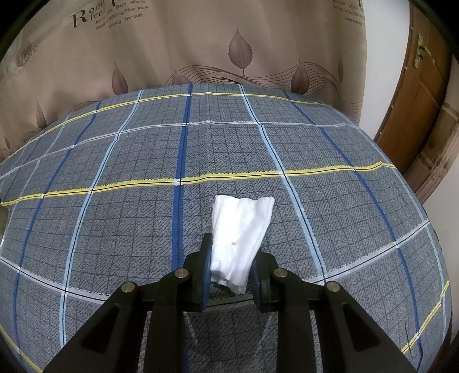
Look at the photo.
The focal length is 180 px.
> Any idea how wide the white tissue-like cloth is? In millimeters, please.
Approx. 29 millimeters.
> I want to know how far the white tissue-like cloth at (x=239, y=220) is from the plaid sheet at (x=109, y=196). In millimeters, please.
Approx. 132 millimeters.
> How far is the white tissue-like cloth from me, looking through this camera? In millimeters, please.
Approx. 112 millimeters.
